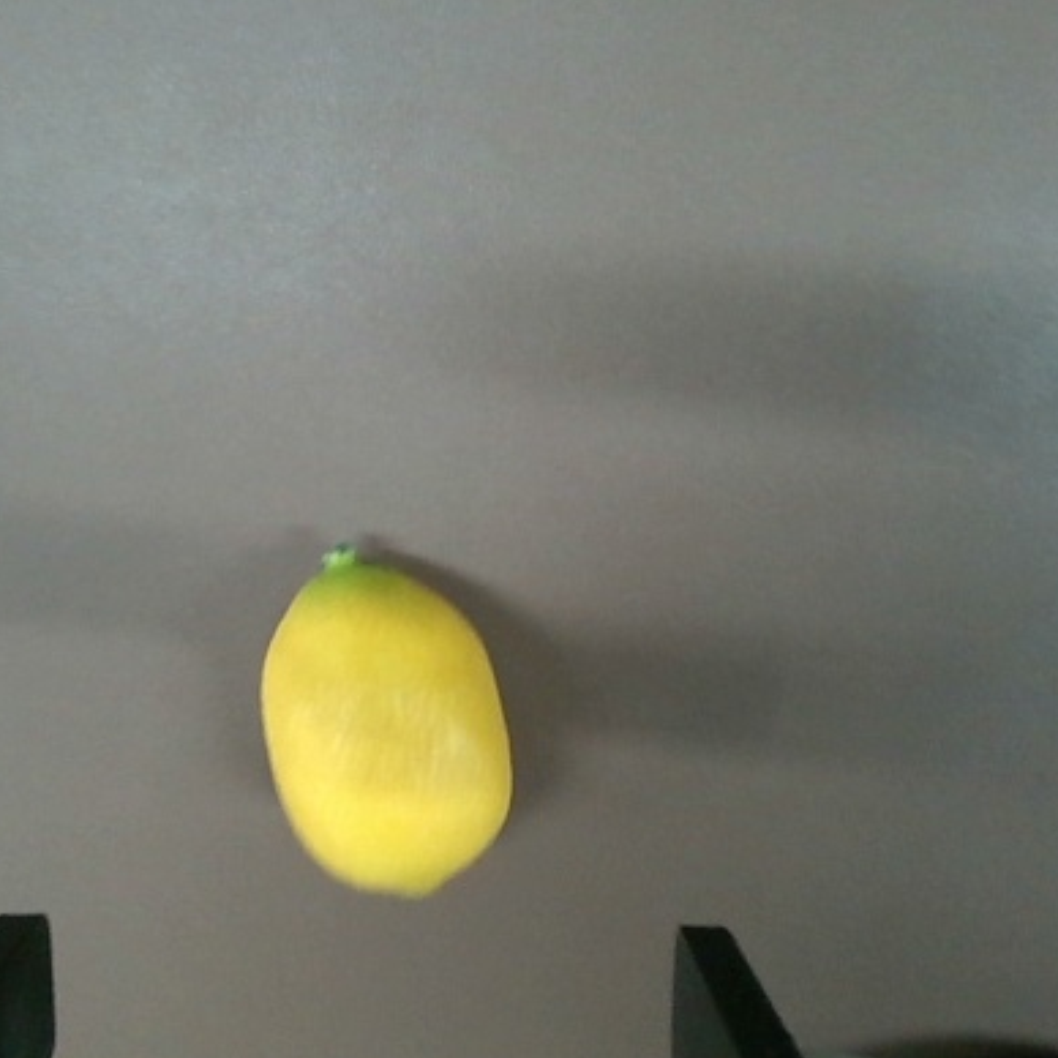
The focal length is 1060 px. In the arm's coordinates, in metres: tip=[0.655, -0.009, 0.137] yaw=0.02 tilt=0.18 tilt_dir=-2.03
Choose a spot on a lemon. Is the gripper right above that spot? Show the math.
Lemon: pixel (385, 729)
Where the gripper would land: (420, 735)
Gap right in the picture ≈ -0.008 m
Gap up in the picture ≈ 0.001 m
Picture right, in the arm's axes = (cos(yaw), sin(yaw)) = (cos(0.02), sin(0.02)) = (1.000, 0.020)
Picture up, in the arm's axes = (-sin(yaw), cos(yaw)) = (-0.020, 1.000)
Move = gap right × picture right + gap up × picture up = -0.008 × (1.000, 0.020) + 0.001 × (-0.020, 1.000) = (-0.008, 0.001) m
New position = tip + move = (0.655, -0.009) + (-0.008, 0.001) = (0.647, -0.008) m
Distance to move = √((-0.008)² + 0.001²) = 0.008 m
Lined up (within 0.02 m)? 0.008 < 0.02, so yes
